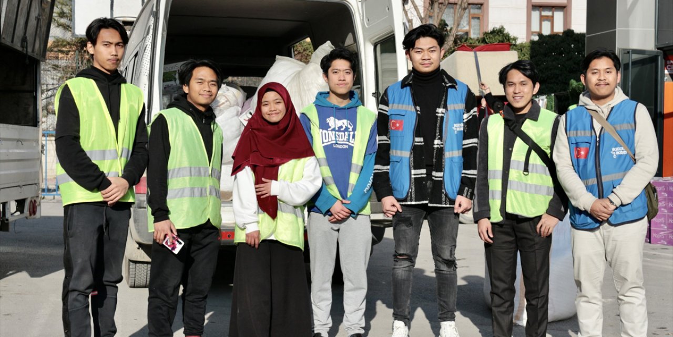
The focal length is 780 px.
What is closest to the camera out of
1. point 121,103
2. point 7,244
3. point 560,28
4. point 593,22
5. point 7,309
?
point 121,103

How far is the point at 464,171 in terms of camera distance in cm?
468

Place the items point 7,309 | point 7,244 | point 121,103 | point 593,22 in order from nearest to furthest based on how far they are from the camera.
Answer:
point 121,103
point 7,309
point 7,244
point 593,22

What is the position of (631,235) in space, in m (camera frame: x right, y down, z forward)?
(1.61, 0.36, 4.26)

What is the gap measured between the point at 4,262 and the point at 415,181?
5.58 meters

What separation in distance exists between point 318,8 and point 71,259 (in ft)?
13.3

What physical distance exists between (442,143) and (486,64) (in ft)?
24.8

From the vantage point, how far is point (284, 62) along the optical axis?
277 inches

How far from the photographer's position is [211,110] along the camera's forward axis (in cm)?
458

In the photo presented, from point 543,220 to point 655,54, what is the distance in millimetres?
10489

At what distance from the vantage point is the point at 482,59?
11945 millimetres

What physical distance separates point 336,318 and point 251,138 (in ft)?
6.49

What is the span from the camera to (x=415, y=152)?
4.72 m

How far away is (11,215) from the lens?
7473 millimetres

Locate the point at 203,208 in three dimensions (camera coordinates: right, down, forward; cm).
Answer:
(-75, 22, 438)

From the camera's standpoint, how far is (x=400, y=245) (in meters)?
4.73

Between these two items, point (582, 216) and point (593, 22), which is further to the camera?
point (593, 22)

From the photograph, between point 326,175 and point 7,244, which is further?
point 7,244

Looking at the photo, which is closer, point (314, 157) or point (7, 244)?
point (314, 157)

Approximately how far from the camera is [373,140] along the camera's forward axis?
4816 millimetres

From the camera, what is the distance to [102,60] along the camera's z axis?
13.7 ft

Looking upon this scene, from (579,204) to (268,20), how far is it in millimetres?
4662

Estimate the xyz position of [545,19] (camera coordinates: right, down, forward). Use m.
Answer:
(9.57, -6.80, 35.78)
